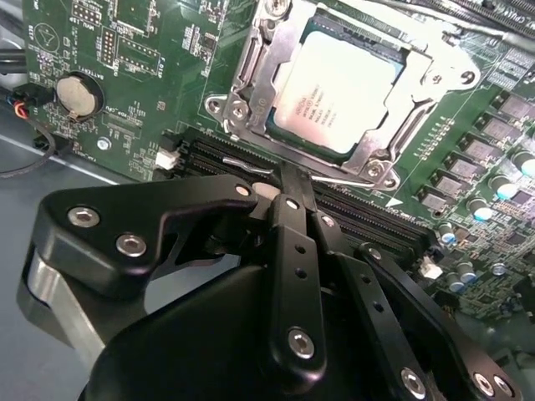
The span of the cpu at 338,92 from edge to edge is 2 in.
